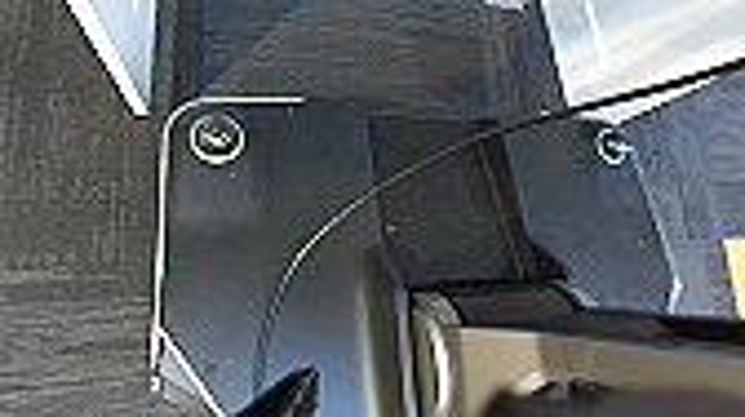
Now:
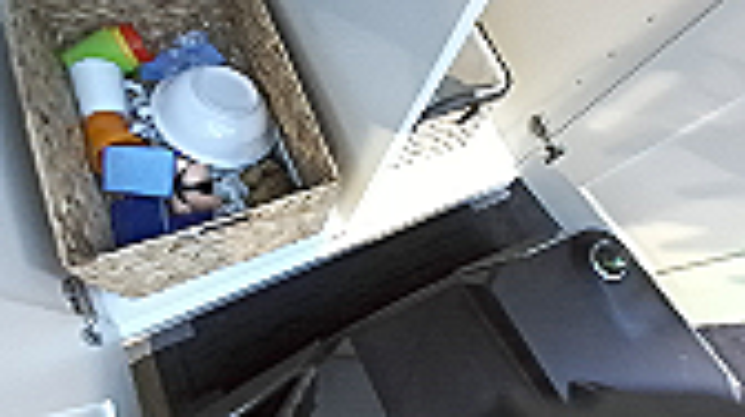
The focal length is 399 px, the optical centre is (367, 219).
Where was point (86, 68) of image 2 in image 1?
out of view
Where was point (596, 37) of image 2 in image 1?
out of view
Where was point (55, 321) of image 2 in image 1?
out of view
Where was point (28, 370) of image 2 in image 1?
out of view
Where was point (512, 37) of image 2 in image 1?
out of view
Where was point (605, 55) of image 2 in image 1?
out of view
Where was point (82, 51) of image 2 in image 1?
out of view
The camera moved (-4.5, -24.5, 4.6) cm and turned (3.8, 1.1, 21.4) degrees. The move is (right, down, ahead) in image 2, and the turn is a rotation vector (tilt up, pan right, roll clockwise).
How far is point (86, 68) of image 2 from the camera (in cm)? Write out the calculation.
In image 1: out of view, so can't triangulate
Depth ≈ 61.9 cm
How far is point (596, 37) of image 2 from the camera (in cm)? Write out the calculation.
In image 1: out of view, so can't triangulate
Depth ≈ 58.2 cm
